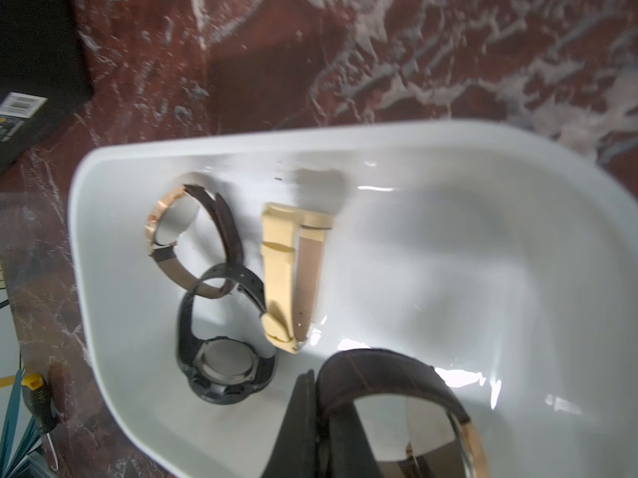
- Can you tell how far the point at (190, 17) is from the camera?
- Around 174 millimetres.
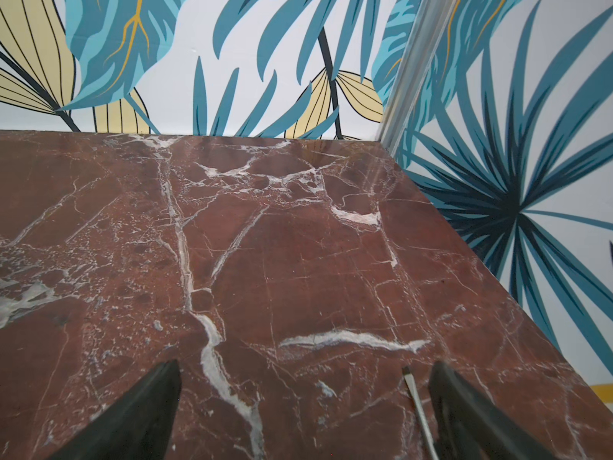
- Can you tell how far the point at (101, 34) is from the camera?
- Around 324 millimetres.
